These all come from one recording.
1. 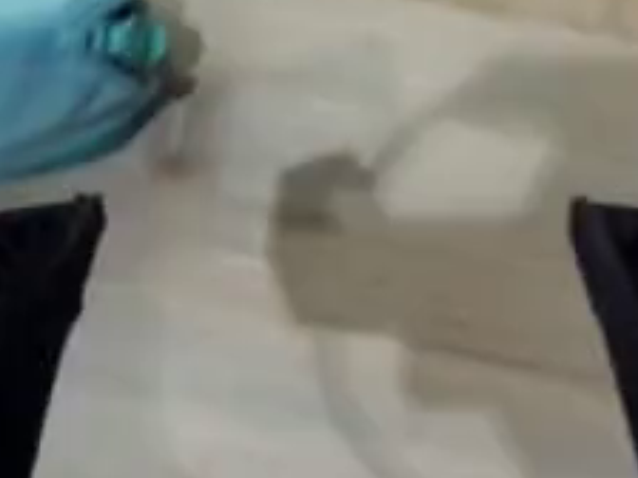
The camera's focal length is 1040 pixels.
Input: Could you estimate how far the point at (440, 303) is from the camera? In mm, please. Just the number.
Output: 416
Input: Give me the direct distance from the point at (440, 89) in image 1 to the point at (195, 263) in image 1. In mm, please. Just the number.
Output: 121
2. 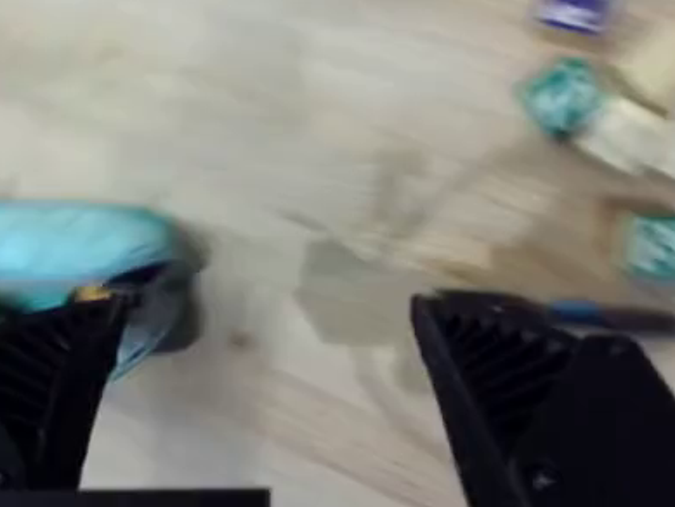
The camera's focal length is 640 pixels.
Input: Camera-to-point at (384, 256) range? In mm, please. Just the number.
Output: 375
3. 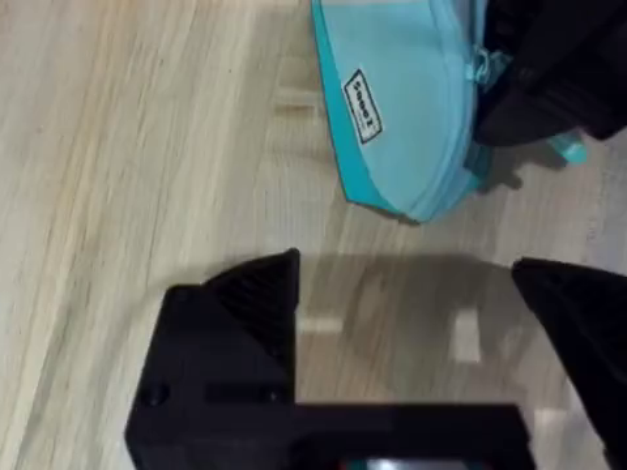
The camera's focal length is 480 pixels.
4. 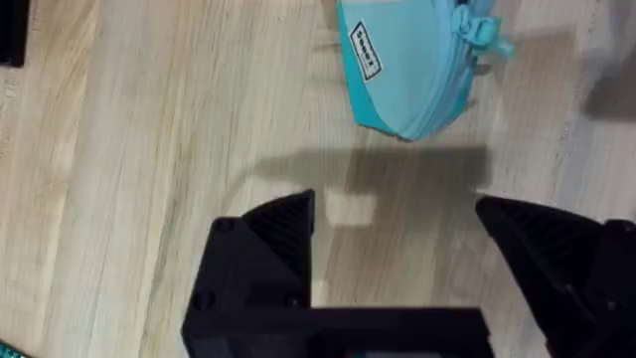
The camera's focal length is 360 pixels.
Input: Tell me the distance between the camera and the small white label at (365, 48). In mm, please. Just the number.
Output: 222
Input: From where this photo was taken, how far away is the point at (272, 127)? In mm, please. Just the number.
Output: 278
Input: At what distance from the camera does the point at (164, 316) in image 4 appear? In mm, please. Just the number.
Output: 295
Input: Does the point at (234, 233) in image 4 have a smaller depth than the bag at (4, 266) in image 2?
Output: Yes.
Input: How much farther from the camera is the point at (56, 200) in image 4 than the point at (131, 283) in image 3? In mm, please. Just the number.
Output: 42
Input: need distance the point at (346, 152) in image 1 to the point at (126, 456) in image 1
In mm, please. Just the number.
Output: 154
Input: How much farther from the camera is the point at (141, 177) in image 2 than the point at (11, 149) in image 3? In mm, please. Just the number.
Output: 128
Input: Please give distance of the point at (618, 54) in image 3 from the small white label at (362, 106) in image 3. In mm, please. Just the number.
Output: 118
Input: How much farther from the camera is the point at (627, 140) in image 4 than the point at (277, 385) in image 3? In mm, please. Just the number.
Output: 115
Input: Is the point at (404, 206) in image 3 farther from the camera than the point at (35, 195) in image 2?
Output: No.
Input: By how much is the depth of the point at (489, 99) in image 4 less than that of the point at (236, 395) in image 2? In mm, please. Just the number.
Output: 147
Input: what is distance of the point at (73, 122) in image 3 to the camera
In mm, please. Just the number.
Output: 278
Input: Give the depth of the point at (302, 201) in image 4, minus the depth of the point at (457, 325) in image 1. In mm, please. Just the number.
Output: -237
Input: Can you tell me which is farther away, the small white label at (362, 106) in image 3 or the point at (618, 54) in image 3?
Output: small white label at (362, 106) in image 3
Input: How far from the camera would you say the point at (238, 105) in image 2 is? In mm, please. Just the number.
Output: 388
